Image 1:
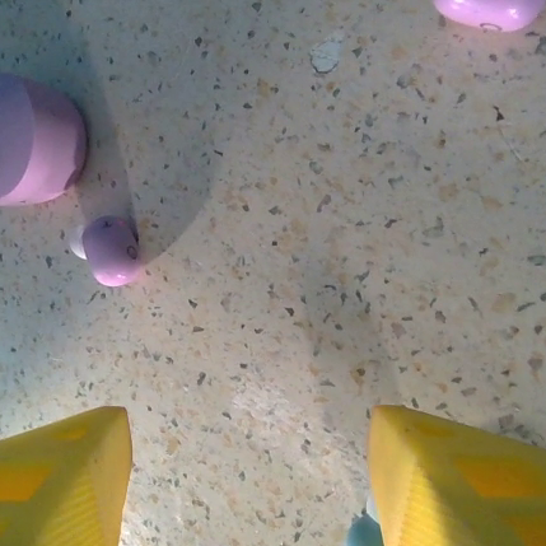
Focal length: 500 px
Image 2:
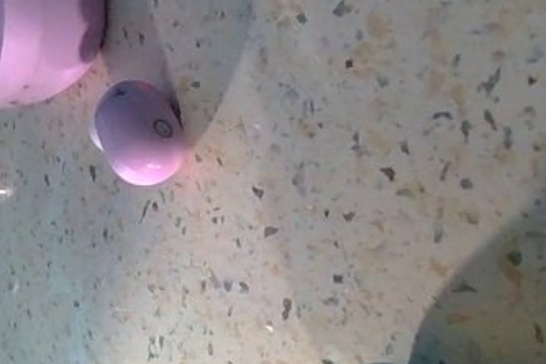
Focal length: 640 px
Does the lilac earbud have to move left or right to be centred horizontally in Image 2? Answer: right
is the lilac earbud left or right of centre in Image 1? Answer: left
